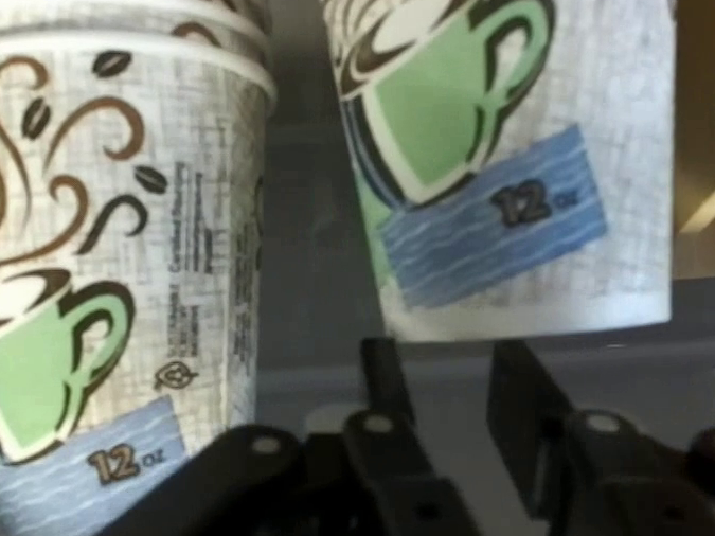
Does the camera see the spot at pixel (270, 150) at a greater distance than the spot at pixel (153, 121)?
yes
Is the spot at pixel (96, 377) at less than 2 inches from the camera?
no
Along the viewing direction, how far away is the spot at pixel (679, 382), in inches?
About 12.7 inches from the camera.
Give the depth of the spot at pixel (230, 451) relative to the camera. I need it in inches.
Roughly 4.5 inches from the viewpoint.
